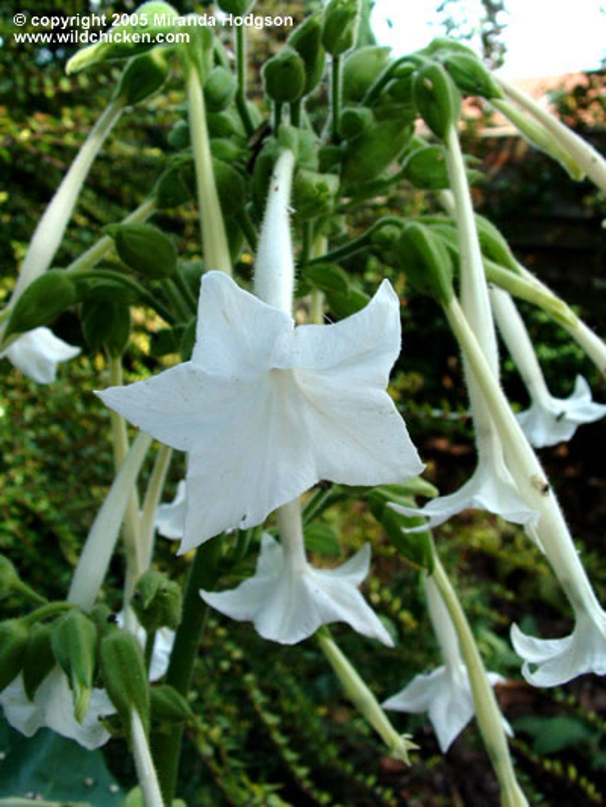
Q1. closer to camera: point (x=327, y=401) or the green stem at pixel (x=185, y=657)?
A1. point (x=327, y=401)

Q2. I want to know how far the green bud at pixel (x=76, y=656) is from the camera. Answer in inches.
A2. 7.8

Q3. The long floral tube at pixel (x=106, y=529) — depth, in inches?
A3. 9.0

